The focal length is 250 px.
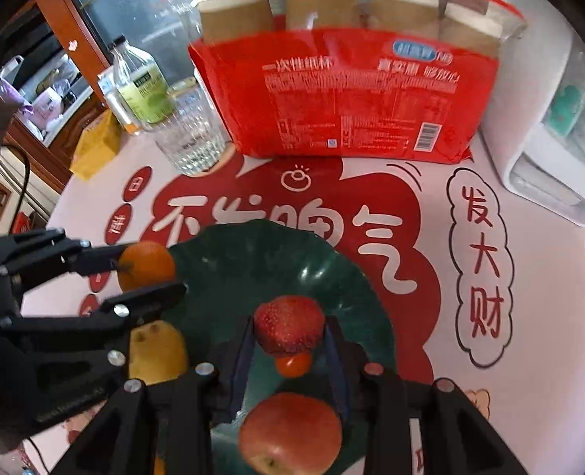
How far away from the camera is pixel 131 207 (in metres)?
0.287

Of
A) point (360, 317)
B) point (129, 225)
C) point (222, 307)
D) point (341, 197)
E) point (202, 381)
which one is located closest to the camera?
point (202, 381)

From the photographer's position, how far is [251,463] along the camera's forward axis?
0.108 metres

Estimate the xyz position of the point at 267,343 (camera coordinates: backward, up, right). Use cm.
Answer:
(-10.8, -5.0, -1.2)

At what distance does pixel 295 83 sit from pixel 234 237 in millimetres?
144

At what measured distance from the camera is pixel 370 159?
260mm

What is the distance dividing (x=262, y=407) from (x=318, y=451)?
0.152 ft

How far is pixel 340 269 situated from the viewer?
0.602ft

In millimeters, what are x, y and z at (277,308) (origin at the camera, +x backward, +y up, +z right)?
(-112, -33, -7)

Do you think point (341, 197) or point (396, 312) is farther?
point (341, 197)

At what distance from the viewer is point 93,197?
32.2 cm

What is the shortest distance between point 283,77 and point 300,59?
0.90 inches

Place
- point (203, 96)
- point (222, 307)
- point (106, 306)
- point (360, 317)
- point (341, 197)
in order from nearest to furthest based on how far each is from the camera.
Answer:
1. point (106, 306)
2. point (360, 317)
3. point (222, 307)
4. point (341, 197)
5. point (203, 96)

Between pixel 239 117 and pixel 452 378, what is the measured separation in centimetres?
31.2

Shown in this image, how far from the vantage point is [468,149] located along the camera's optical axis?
250 millimetres

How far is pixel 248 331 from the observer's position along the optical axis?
104 millimetres

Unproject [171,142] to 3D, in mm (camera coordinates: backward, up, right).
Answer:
(-247, 115, -140)

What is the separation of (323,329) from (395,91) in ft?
0.637

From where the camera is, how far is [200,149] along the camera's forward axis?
268 millimetres

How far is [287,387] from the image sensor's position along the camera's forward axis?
0.534 ft

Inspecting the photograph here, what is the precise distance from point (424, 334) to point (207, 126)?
310 mm

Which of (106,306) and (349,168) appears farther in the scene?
(349,168)

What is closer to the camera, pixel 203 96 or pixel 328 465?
pixel 328 465
